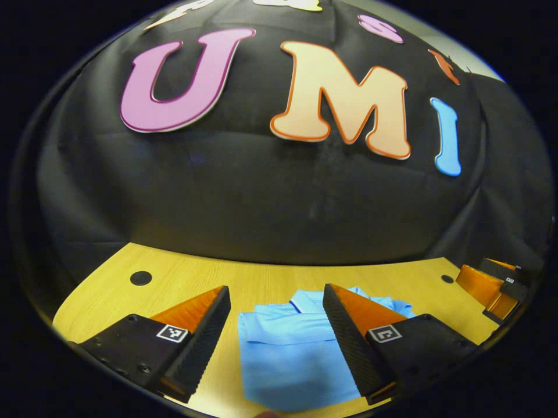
In the comparison between the wooden counter at pixel x=186, y=278 and point x=271, y=333, the closer to the camera is point x=271, y=333.
In the comparison between point x=152, y=292 and point x=396, y=283, the closer to the camera is point x=152, y=292.
In the comparison between point x=311, y=121 and point x=415, y=190, the closer to the camera is point x=311, y=121.
The distance between the lens and point x=270, y=293 is 32.4 cm.
The segment joining the wooden counter at pixel x=186, y=278 and point x=152, y=292 has a length of 8.4 cm.
